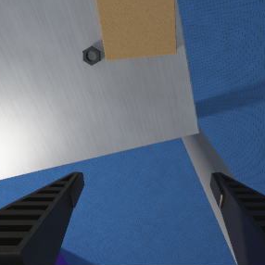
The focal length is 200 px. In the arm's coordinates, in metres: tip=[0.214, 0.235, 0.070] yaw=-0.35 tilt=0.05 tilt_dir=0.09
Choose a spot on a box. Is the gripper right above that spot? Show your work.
Box: at (135, 4)
Spot straight below the gripper: (142, 100)
Offset right in the image ≈ -0.008 m
Offset up in the image ≈ 0.111 m
Image right, in the arm's axes = (cos(yaw), sin(yaw)) = (cos(-0.35), sin(-0.35)) = (0.939, -0.343)
Image up, in the arm's axes = (-sin(yaw), cos(yaw)) = (0.343, 0.939)
Move = offset right * image right + offset up * image up = -0.008 * (0.939, -0.343) + 0.111 * (0.343, 0.939) = (0.031, 0.107) m
Goal = tip + move = (0.214, 0.235) + (0.031, 0.107) = (0.245, 0.342) m
Length of the move = sqrt(0.031^2 + 0.107^2) = 0.111 m
Lined up (within 0.02 m)? 0.111 >= 0.02, so no
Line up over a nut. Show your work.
Nut: at (86, 57)
Spot straight below the gripper: (142, 100)
Offset right in the image ≈ -0.067 m
Offset up in the image ≈ 0.056 m
Image right, in the arm's axes = (cos(yaw), sin(yaw)) = (cos(-0.35), sin(-0.35)) = (0.939, -0.343)
Image up, in the arm's axes = (-sin(yaw), cos(yaw)) = (0.343, 0.939)
Move = offset right * image right + offset up * image up = -0.067 * (0.939, -0.343) + 0.056 * (0.343, 0.939) = (-0.044, 0.076) m
Goal = tip + move = (0.214, 0.235) + (-0.044, 0.076) = (0.170, 0.311) m
Length of the move = sqrt((-0.044)^2 + 0.076^2) = 0.088 m
Lined up before moving (within 0.02 m)? 0.088 >= 0.02, so no
